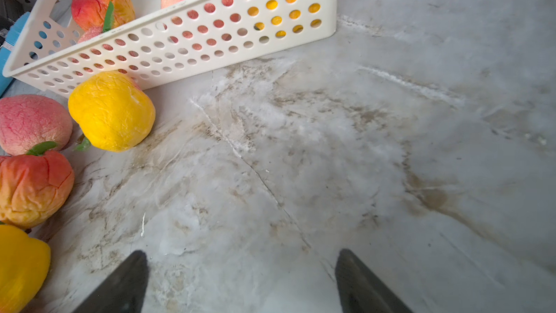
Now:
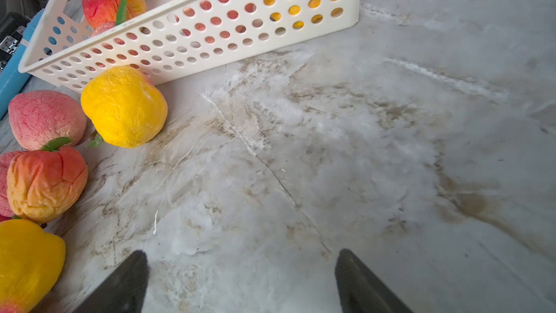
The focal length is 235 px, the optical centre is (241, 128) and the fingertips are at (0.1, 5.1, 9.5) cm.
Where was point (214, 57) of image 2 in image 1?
[201, 63]
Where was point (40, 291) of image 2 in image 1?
[24, 297]
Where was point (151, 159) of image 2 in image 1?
[139, 162]
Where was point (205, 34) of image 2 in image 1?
[193, 41]
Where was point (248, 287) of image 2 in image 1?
[233, 283]
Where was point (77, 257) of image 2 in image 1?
[63, 262]
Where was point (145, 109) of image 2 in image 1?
[133, 113]
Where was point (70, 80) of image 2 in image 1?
[56, 85]
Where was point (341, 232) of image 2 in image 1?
[320, 228]
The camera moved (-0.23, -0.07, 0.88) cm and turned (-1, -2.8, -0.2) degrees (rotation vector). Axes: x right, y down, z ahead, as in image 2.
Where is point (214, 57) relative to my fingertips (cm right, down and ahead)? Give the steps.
Match in image 1: (201, 63)
Lens distortion: small
With the camera's turn undone = (201, 63) rotated by (1, 2.8, 0.2) degrees = (213, 59)
Parallax in y = 59 - 57 = 2 px, too small to triangulate
Estimated depth ≈ 22.3 cm
Right of the camera ≈ -2.6 cm
Down from the camera ≈ -6.3 cm
Offset = (right, down, depth) - fingertips = (-2.6, -6.3, 22.3) - (0.1, 5.1, 9.5) = (-2.7, -11.4, 12.8) cm
Would the fingertips close on that exact spot? no
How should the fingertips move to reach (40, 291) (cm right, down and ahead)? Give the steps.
Match in image 1: (24, 297)
Lens distortion: small
With the camera's turn undone = (24, 297) rotated by (1, 2.8, 0.2) degrees = (46, 283)
Parallax in y = 283 - 291 = -8 px, too small to triangulate
Estimated depth ≈ 19.6 cm
Right of the camera ≈ -16.9 cm
Down from the camera ≈ 12.7 cm
Offset = (right, down, depth) - fingertips = (-16.9, 12.7, 19.6) - (0.1, 5.1, 9.5) = (-17.0, 7.6, 10.1) cm
Would the fingertips close on that exact spot? no
